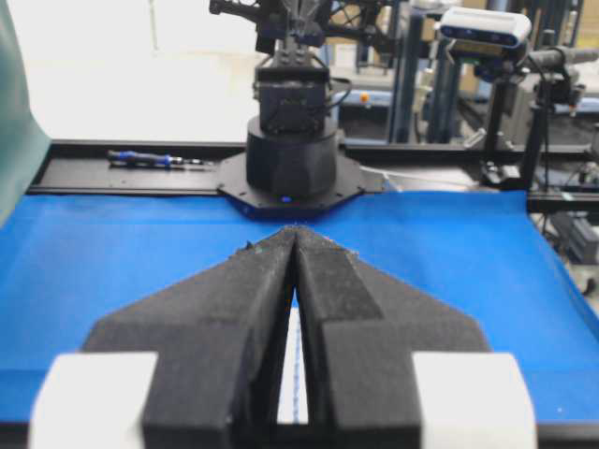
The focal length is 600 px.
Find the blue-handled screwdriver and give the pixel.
x=151, y=157

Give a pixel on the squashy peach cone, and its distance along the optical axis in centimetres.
I can't tell, because I don't see any squashy peach cone.

